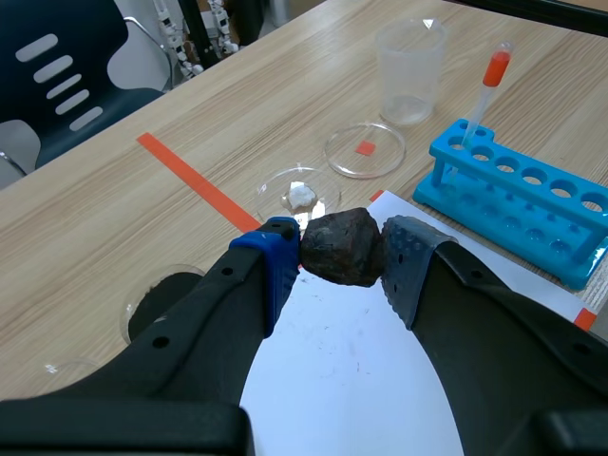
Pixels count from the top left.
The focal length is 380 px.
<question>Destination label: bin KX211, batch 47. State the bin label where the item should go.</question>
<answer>The item should go to bin KX211.</answer>
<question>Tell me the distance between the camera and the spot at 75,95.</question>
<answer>The camera is separated from the spot at 75,95 by 1.065 m.</answer>
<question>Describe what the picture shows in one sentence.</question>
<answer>A two-fingered gripper holds a dark rock over a white sheet on a wooden table, with clear dishes, a plastic cup and a blue tube rack nearby.</answer>
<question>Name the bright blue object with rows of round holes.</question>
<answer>It is a test tube rack.</answer>
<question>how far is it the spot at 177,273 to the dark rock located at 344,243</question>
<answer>In the real scene, the spot at 177,273 and the dark rock located at 344,243 are separated by 0.271 m, point to point.</answer>
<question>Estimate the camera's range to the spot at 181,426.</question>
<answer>In camera coordinates, the spot at 181,426 has a depth of 0.050 m.</answer>
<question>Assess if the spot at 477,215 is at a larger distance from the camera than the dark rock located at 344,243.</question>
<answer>yes</answer>
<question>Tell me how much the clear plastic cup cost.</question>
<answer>I can't tell the cup's price from the photo.</answer>
